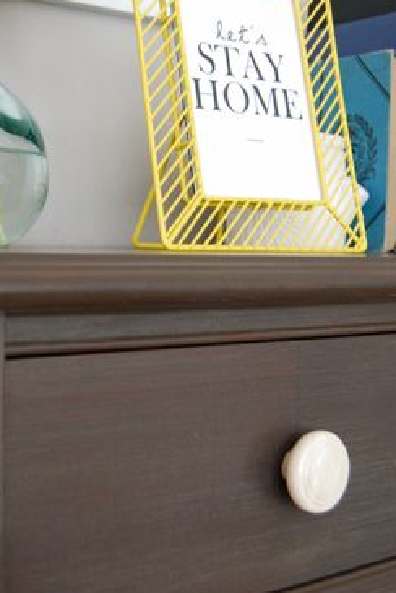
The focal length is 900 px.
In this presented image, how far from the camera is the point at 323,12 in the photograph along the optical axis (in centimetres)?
100

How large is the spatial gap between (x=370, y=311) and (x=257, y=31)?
0.32 m

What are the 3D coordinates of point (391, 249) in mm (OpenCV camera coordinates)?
(200, -49, 945)

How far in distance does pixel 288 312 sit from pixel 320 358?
45 millimetres

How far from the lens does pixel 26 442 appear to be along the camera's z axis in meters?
0.47

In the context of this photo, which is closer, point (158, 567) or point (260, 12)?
point (158, 567)

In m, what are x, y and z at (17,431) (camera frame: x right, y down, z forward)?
(-0.09, 0.07, 0.47)

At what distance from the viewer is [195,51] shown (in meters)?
0.77

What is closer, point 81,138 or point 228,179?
point 228,179

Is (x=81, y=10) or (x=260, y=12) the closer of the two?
(x=260, y=12)

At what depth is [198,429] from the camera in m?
0.55

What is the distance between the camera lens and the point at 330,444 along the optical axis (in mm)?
591

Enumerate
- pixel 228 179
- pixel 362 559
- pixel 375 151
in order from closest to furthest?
pixel 362 559, pixel 228 179, pixel 375 151

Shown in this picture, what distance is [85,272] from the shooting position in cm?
47

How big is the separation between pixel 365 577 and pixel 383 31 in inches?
23.4

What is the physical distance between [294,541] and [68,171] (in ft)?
1.81

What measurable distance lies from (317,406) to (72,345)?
20cm

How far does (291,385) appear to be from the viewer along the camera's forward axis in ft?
1.95

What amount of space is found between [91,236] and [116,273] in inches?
22.2

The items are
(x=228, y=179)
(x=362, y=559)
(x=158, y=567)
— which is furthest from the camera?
(x=228, y=179)

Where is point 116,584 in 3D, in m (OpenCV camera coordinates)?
(-0.05, 0.16, 0.52)

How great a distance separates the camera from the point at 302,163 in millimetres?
832

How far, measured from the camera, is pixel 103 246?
1.01 m
